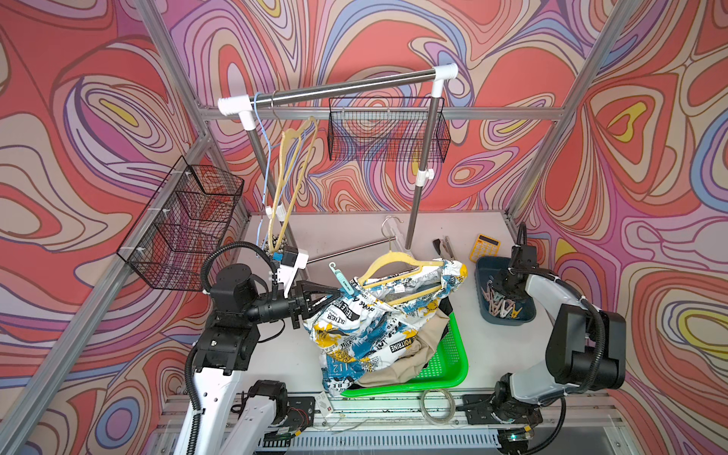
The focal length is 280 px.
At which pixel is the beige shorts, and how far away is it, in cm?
(409, 365), 72.0 cm
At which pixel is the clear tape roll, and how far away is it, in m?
(428, 418), 0.725 m
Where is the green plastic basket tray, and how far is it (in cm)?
(446, 366), 82.0 cm
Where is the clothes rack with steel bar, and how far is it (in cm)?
(246, 106), 48.7 cm
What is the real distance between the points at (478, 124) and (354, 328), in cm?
81.8
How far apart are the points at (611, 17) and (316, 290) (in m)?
1.02
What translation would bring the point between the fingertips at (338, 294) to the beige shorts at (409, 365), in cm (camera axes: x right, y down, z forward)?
16.9, 21.3, 14.7
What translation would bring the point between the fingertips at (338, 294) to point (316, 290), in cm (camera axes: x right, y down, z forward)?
-4.1, -1.3, -3.0
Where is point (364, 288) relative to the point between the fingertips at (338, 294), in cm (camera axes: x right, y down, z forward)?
5.3, -0.8, 2.2
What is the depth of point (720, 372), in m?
0.52
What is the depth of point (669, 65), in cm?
60.8
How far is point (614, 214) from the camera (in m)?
0.74
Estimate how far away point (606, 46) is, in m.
0.76
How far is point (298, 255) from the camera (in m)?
0.52
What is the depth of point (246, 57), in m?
0.80
